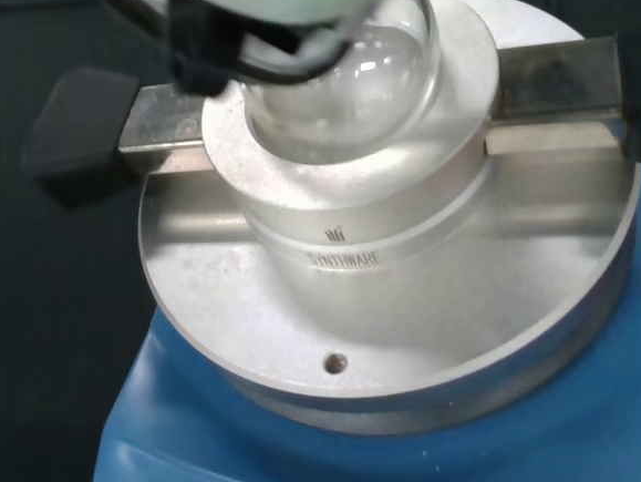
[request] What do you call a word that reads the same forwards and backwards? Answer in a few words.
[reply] It's a palindrome.
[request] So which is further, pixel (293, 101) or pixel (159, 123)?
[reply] pixel (159, 123)
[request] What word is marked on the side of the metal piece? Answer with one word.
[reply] Synthware
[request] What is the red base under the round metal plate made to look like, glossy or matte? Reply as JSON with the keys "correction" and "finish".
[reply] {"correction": "the base is blue, not red", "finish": "glossy"}
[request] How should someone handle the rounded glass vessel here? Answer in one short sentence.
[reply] Lift it gently and check that it isn't hot first, because glass can break and may burn you.
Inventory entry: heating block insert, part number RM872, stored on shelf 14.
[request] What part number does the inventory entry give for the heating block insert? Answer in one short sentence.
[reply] The part number is RM872.
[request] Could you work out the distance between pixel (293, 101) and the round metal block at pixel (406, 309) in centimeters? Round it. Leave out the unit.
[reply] 6
